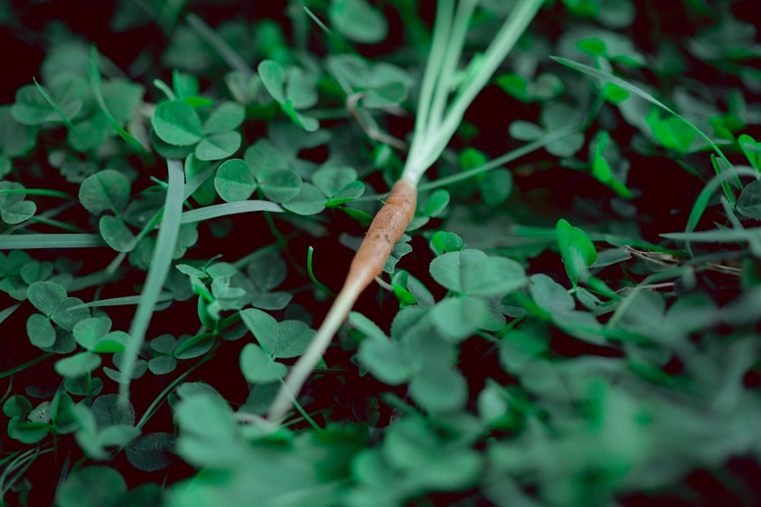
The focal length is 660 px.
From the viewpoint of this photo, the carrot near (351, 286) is 17.5 centimetres away.
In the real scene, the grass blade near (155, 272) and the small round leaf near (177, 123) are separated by 5.4 centimetres, point to point.
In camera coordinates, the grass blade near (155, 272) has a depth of 16.8 centimetres.
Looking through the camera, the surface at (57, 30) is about 27.0 centimetres away.
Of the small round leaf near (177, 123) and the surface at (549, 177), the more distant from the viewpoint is the surface at (549, 177).
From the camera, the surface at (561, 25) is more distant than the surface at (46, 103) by 5.2 centimetres.
